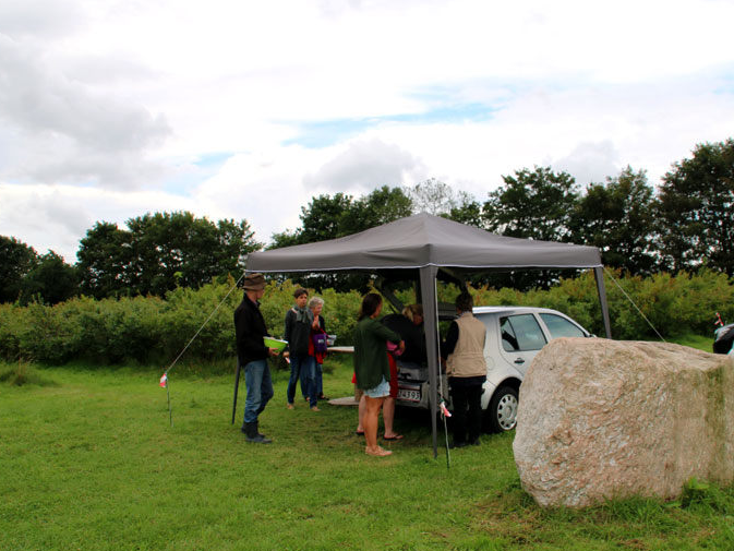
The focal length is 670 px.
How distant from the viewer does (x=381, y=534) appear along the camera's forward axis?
467cm

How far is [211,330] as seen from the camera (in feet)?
46.3

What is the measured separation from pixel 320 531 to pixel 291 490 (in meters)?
1.16

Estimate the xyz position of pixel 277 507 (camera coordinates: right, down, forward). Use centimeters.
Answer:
(-71, 185, 538)

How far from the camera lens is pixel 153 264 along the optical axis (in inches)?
2289

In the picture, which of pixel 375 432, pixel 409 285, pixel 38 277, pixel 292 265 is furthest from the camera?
pixel 38 277

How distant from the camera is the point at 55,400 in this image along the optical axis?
36.5ft

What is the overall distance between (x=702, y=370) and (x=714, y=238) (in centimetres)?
4353

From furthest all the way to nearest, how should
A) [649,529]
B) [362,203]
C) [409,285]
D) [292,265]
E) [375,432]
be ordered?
[362,203]
[409,285]
[292,265]
[375,432]
[649,529]

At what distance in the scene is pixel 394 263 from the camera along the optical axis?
23.7 ft

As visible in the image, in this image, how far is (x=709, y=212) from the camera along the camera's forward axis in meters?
43.6

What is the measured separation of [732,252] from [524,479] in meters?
43.6

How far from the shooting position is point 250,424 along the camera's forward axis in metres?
8.02

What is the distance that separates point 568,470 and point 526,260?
373cm

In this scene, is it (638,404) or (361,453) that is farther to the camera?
(361,453)

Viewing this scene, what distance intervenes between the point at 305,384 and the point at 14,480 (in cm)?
471

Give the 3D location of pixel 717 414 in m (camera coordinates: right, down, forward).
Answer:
(2.68, 1.06, 4.92)

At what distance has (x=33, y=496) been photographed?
231 inches

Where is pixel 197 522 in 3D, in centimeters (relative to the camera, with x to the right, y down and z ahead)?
(-125, 184, 508)

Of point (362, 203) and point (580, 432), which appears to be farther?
point (362, 203)

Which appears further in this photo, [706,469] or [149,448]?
[149,448]

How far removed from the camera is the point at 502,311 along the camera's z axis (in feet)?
26.9

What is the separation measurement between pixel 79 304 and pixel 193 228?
4229cm
